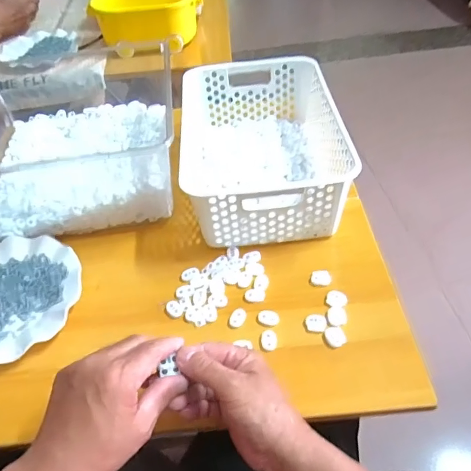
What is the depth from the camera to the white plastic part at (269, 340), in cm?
47.3
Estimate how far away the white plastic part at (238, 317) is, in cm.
49.6
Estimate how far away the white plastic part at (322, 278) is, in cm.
52.4
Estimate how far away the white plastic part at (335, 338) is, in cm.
47.0
